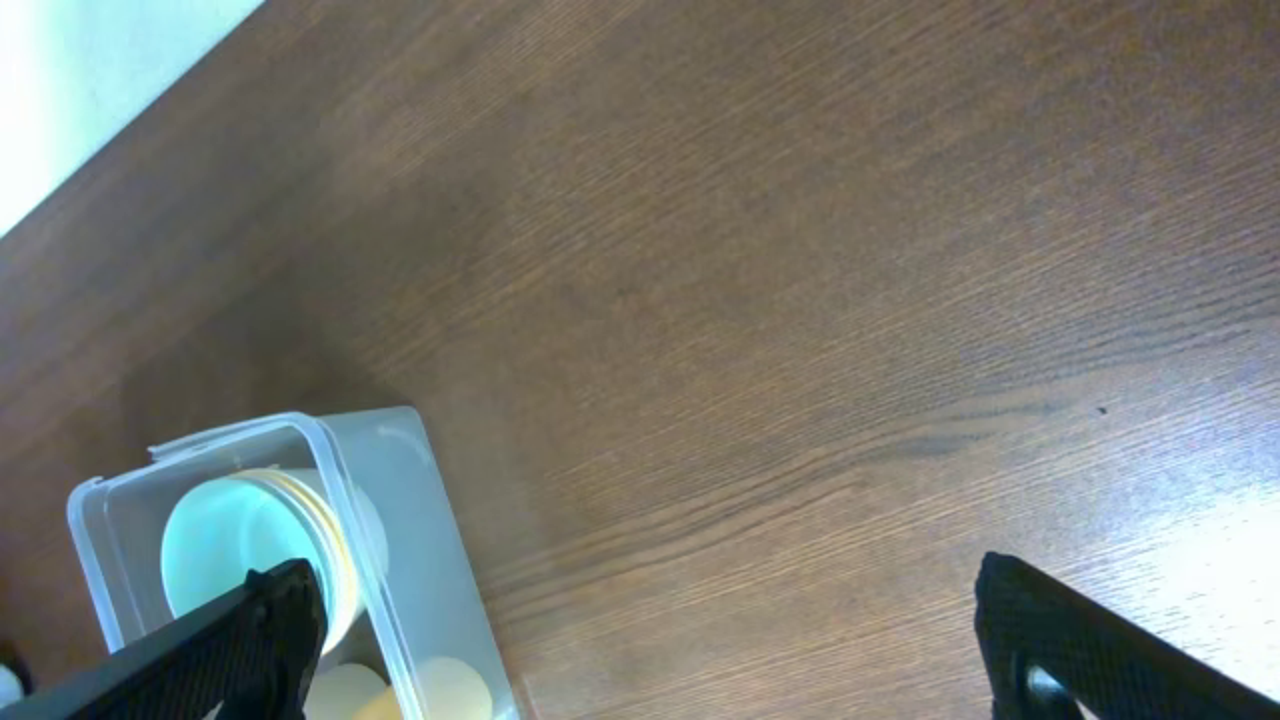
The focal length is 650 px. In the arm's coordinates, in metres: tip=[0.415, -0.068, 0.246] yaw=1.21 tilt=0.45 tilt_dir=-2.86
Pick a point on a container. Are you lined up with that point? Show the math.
Container: pixel (421, 629)
Going straight down, the gripper lands at: (775, 391)
Gap right in the image ≈ -0.171 m
Gap up in the image ≈ -0.122 m
Image right, in the arm's axes = (cos(yaw), sin(yaw)) = (cos(1.21), sin(1.21)) = (0.353, 0.936)
Image up, in the arm's axes = (-sin(yaw), cos(yaw)) = (-0.936, 0.353)
Move = gap right × image right + gap up × image up = -0.171 × (0.353, 0.936) + (-0.122) × (-0.936, 0.353) = (0.054, -0.203) m
New position = tip + move = (0.415, -0.068) + (0.054, -0.203) = (0.469, -0.271) m
Distance to move = √(0.054² + (-0.203)²) = 0.210 m
Lined up (within 0.02 m)? 0.210 ≥ 0.02, so no
